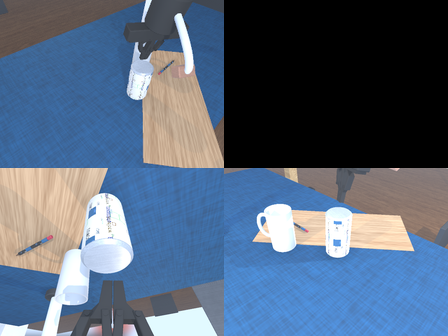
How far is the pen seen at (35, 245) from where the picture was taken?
Roughly 27.9 cm
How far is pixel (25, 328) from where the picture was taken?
Roughly 197.0 cm
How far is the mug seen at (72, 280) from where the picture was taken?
Roughly 25.0 cm
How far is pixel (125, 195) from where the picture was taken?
Roughly 21.8 cm
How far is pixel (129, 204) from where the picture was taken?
Roughly 23.1 cm
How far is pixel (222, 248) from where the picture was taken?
Roughly 34.7 cm
